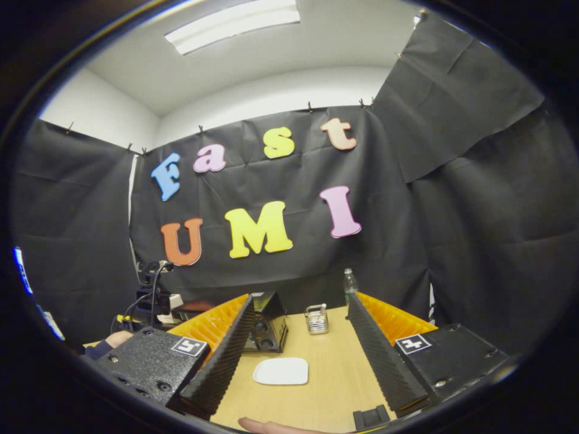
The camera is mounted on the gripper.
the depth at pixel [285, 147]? The depth is 118.0cm.
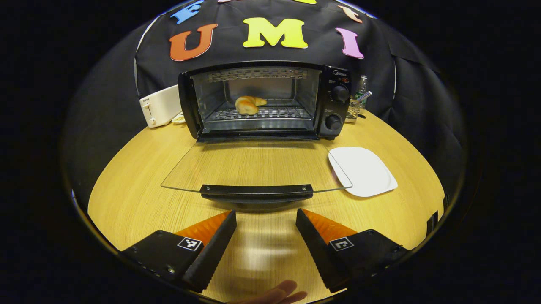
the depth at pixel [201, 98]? The depth is 23.6cm.
